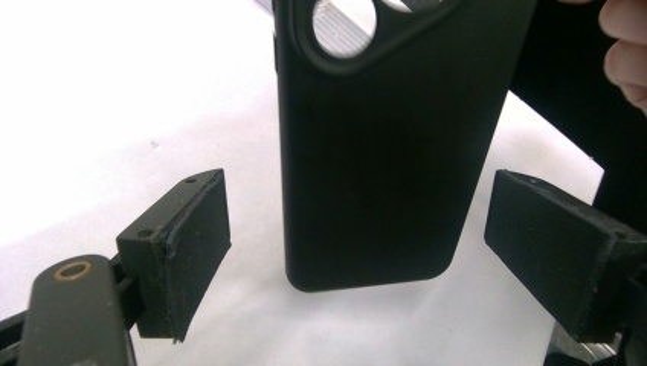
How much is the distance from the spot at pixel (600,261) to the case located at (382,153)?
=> 0.064 m.
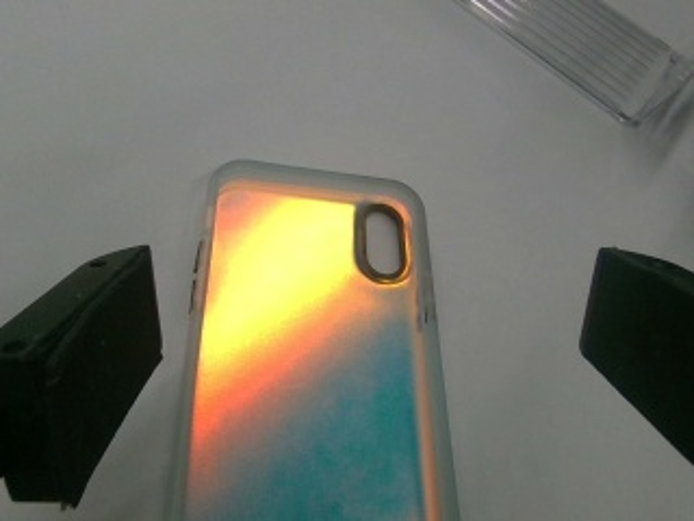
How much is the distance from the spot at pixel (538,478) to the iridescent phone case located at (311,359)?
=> 0.078 m.
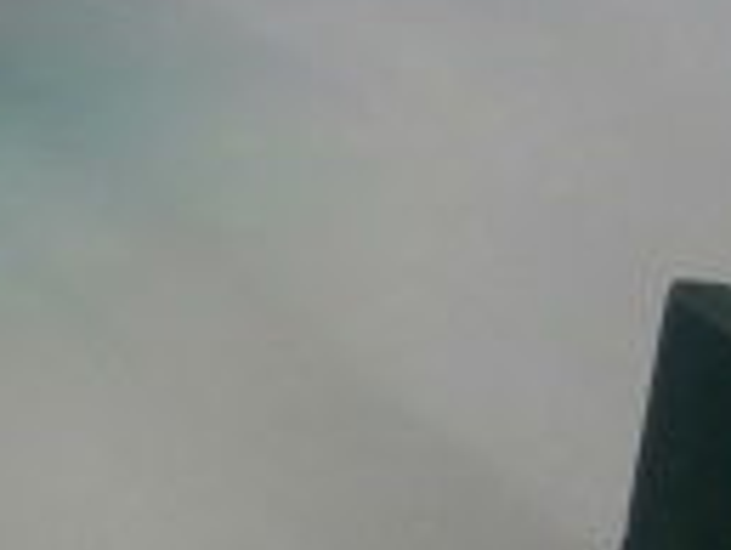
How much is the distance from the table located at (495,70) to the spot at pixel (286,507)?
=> 0.095 m.
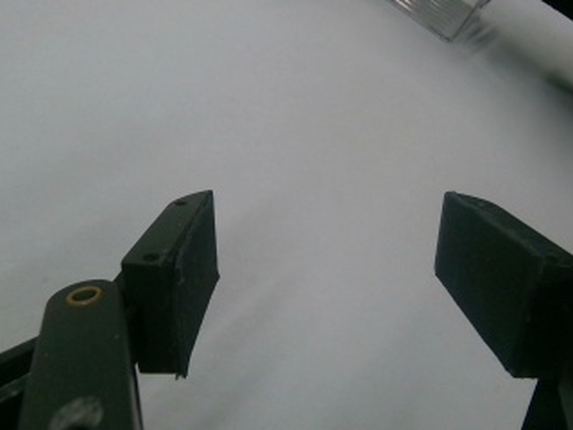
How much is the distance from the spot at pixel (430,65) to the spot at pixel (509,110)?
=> 0.074 m.
